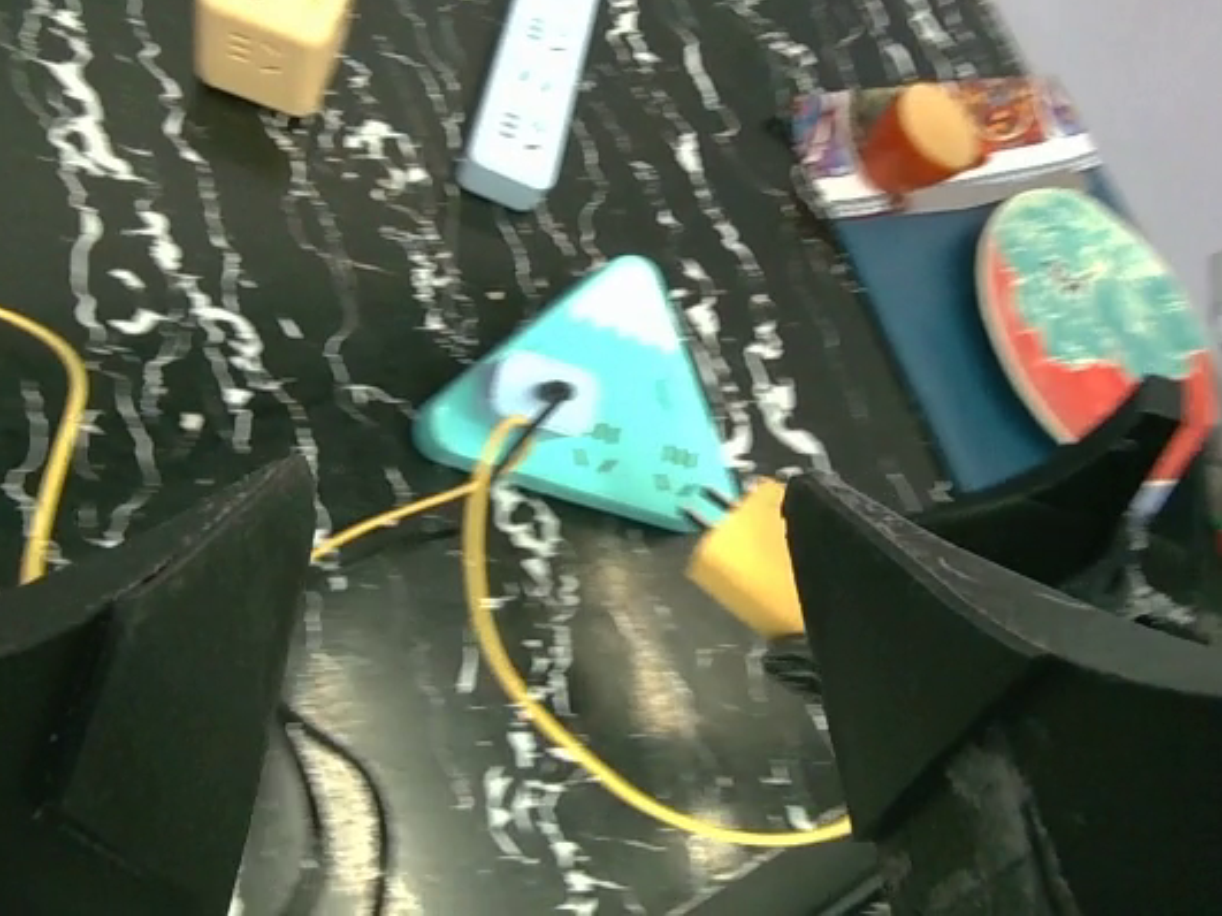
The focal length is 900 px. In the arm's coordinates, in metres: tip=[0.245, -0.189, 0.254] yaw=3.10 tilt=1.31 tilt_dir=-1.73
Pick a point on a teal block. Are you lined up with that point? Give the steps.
Teal block: at (587, 415)
Spot straight below the gripper: (309, 651)
Offset right in the picture ≈ 0.084 m
Offset up in the picture ≈ 0.088 m
Picture right, in the arm's axes = (cos(yaw), sin(yaw)) = (cos(3.10), sin(3.10)) = (-0.999, 0.042)
Picture up, in the arm's axes = (-sin(yaw), cos(yaw)) = (-0.042, -0.999)
Move = offset right × picture right + offset up × picture up = 0.084 × (-0.999, 0.042) + 0.088 × (-0.042, -0.999) = (-0.088, -0.084) m
Goal = tip + move = (0.245, -0.189) + (-0.088, -0.084) = (0.157, -0.273) m
Distance to move = √((-0.088)² + (-0.084)²) = 0.122 m
Lined up (within 0.02 m)? 0.122 ≥ 0.02, so no
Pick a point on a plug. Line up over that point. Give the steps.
Plug: at (749, 553)
Spot straight below the gripper: (309, 651)
Offset right in the picture ≈ 0.109 m
Offset up in the picture ≈ 0.021 m
Picture right, in the arm's axes = (cos(yaw), sin(yaw)) = (cos(3.10), sin(3.10)) = (-0.999, 0.042)
Picture up, in the arm's axes = (-sin(yaw), cos(yaw)) = (-0.042, -0.999)
Move = offset right × picture right + offset up × picture up = 0.109 × (-0.999, 0.042) + 0.021 × (-0.042, -0.999) = (-0.110, -0.016) m
Goal = tip + move = (0.245, -0.189) + (-0.110, -0.016) = (0.135, -0.205) m
Distance to move = √((-0.110)² + (-0.016)²) = 0.111 m
Lined up before moving (within 0.02 m)? 0.111 ≥ 0.02, so no
